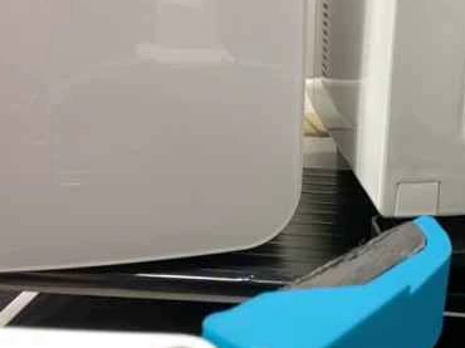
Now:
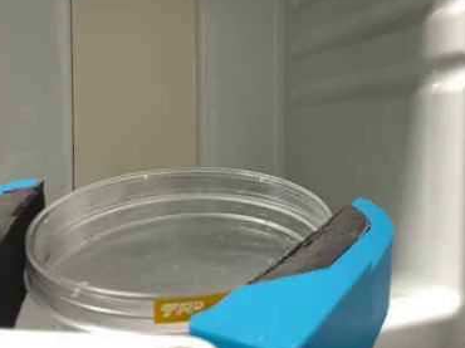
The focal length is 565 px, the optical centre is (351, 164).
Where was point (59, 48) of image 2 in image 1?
out of view
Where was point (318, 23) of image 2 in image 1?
out of view
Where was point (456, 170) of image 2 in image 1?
out of view
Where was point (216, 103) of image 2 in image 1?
out of view
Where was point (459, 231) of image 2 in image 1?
out of view
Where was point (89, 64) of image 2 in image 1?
out of view
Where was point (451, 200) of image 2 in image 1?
out of view
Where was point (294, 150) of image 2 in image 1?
out of view
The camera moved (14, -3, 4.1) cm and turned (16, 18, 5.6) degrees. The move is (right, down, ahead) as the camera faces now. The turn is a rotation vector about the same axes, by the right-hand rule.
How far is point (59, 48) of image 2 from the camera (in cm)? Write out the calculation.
In image 1: out of view, so can't triangulate
Depth ≈ 45.8 cm
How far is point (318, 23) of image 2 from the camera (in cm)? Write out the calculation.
In image 1: out of view, so can't triangulate
Depth ≈ 47.3 cm
